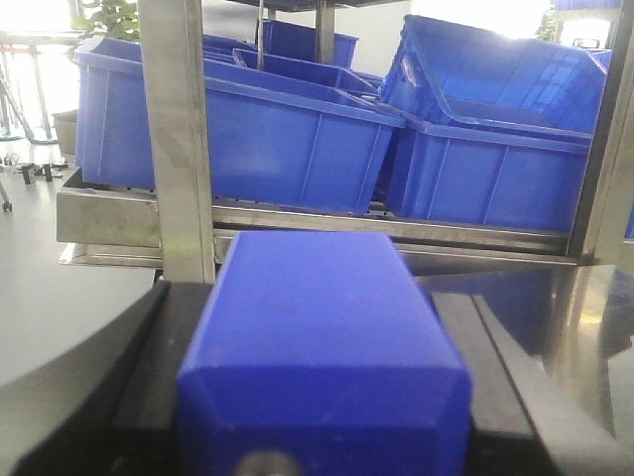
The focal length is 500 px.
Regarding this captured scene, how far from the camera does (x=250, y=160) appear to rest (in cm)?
72.0

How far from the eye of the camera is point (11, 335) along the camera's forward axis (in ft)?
5.841

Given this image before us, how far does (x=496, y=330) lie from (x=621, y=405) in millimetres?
482

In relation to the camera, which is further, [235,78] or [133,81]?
[235,78]

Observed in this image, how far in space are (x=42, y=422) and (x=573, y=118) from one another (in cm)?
114.6

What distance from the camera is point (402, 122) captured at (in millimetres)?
758

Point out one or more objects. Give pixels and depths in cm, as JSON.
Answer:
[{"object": "shelf", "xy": [297, 220], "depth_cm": 70.6}, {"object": "steel post", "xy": [177, 137], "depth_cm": 57.2}]

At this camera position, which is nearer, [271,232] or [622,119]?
[271,232]

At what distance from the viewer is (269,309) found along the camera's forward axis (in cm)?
8.3

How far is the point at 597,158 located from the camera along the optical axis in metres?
0.729

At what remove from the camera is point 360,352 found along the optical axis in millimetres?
72

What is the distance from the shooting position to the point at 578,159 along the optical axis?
2.579 ft

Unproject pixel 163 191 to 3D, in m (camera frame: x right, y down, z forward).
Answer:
(-0.184, -0.056, 0.592)

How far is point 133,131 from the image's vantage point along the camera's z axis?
0.645m

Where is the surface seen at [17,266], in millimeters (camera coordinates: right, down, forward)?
(-1359, 130, 2251)

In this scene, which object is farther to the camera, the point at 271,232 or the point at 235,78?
the point at 235,78

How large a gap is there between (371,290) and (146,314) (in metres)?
0.044

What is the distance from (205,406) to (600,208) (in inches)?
32.00
